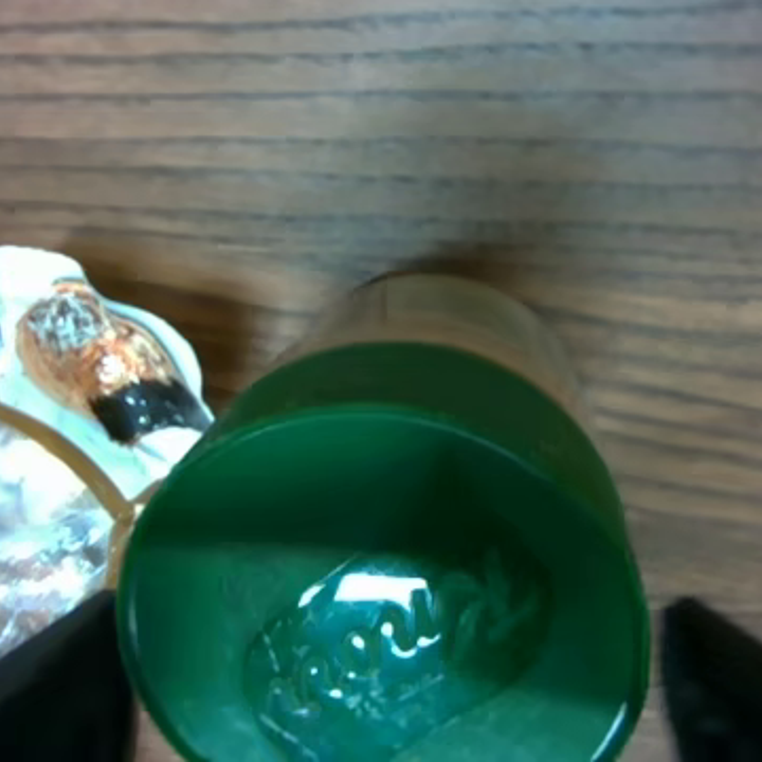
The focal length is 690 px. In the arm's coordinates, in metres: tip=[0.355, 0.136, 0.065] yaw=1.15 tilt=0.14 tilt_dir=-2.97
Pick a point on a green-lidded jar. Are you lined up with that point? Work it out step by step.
Green-lidded jar: at (386, 606)
Spot straight below the gripper: (413, 630)
Offset right in the picture ≈ -0.002 m
Offset up in the picture ≈ 0.012 m
Picture right, in the arm's axes = (cos(yaw), sin(yaw)) = (cos(1.15), sin(1.15)) = (0.408, 0.913)
Picture up, in the arm's axes = (-sin(yaw), cos(yaw)) = (-0.913, 0.408)
Move = offset right * picture right + offset up * picture up = -0.002 * (0.408, 0.913) + 0.012 * (-0.913, 0.408) = (-0.012, 0.003) m
Target = tip + move = (0.355, 0.136) + (-0.012, 0.003) = (0.343, 0.139) m
Length of the move = sqrt((-0.012)^2 + 0.003^2) = 0.012 m
Lined up (within 0.02 m)? 0.012 < 0.02, so yes
